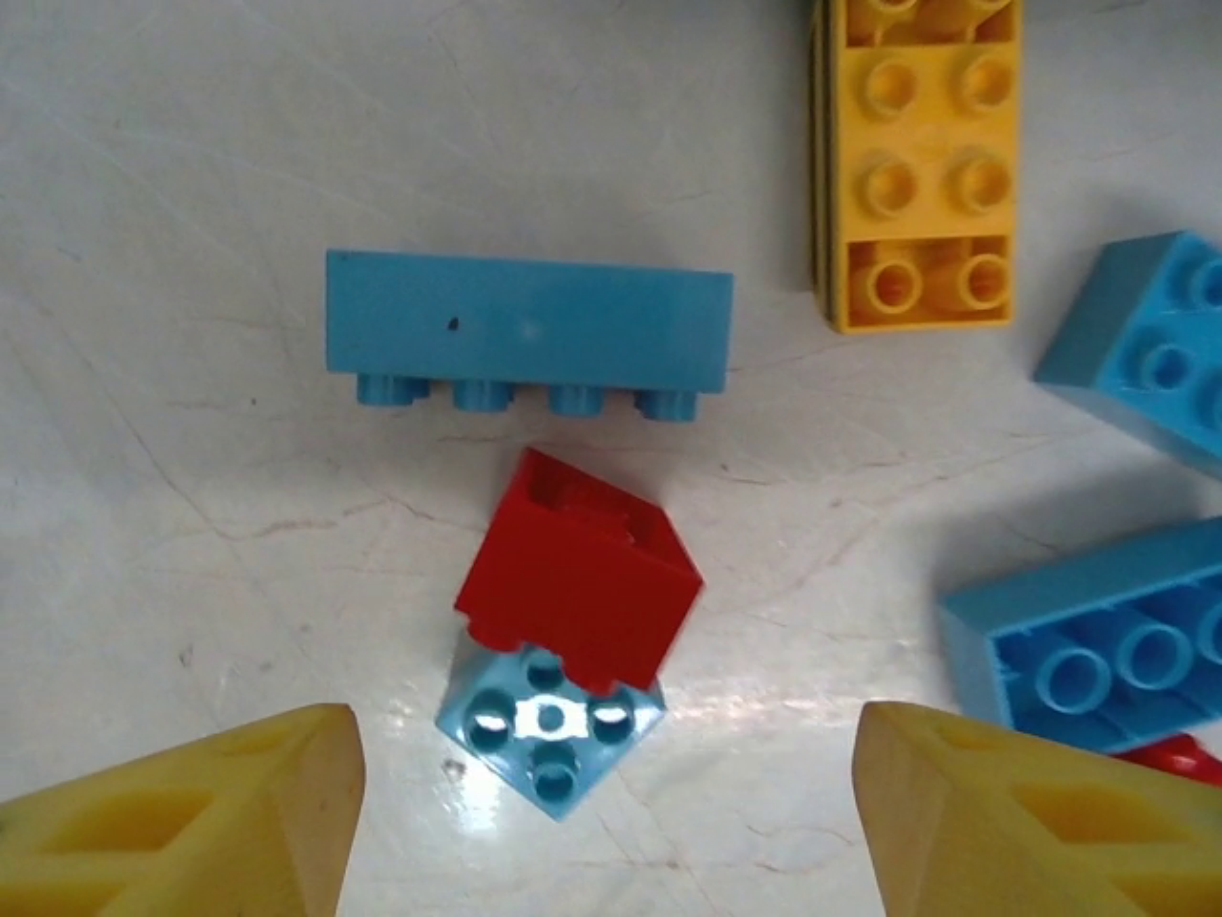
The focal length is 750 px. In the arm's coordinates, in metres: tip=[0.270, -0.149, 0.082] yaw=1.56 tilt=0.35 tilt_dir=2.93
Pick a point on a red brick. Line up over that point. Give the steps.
Red brick: pixel (577, 575)
Going straight down, the gripper lands at: (596, 685)
Offset right in the picture ≈ -0.003 m
Offset up in the picture ≈ 0.017 m
Picture right, in the arm's axes = (cos(yaw), sin(yaw)) = (cos(1.56), sin(1.56)) = (0.011, 1.000)
Picture up, in the arm's axes = (-sin(yaw), cos(yaw)) = (-1.000, 0.011)
Move = offset right × picture right + offset up × picture up = -0.003 × (0.011, 1.000) + 0.017 × (-1.000, 0.011) = (-0.017, -0.003) m
Goal = tip + move = (0.270, -0.149) + (-0.017, -0.003) = (0.253, -0.152) m
Length of the move = √((-0.017)² + (-0.003)²) = 0.017 m
Already lined up (within 0.02 m)? 0.017 < 0.02, so yes
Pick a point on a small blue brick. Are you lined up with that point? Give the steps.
Small blue brick: pixel (550, 723)
Going straight down, the gripper lands at: (596, 685)
Offset right in the picture ≈ -0.007 m
Offset up in the picture ≈ -0.019 m
Picture right, in the arm's axes = (cos(yaw), sin(yaw)) = (cos(1.56), sin(1.56)) = (0.011, 1.000)
Picture up, in the arm's axes = (-sin(yaw), cos(yaw)) = (-1.000, 0.011)
Move = offset right × picture right + offset up × picture up = -0.007 × (0.011, 1.000) + (-0.019) × (-1.000, 0.011) = (0.019, -0.007) m
Goal = tip + move = (0.270, -0.149) + (0.019, -0.007) = (0.289, -0.156) m
Length of the move = √(0.019² + (-0.007)²) = 0.02025 m
Lined up (within 0.02 m)? 0.02025 ≥ 0.02, so no
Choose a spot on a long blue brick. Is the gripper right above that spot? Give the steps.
Long blue brick: pixel (529, 325)
Going straight down, the gripper lands at: (596, 685)
Offset right in the picture ≈ -0.010 m
Offset up in the picture ≈ 0.054 m
Picture right, in the arm's axes = (cos(yaw), sin(yaw)) = (cos(1.56), sin(1.56)) = (0.011, 1.000)
Picture up, in the arm's axes = (-sin(yaw), cos(yaw)) = (-1.000, 0.011)
Move = offset right × picture right + offset up × picture up = -0.010 × (0.011, 1.000) + 0.054 × (-1.000, 0.011) = (-0.054, -0.009) m
Goal = tip + move = (0.270, -0.149) + (-0.054, -0.009) = (0.216, -0.158) m
Length of the move = √((-0.054)² + (-0.009)²) = 0.055 m
Lined up (within 0.02 m)? 0.055 ≥ 0.02, so no
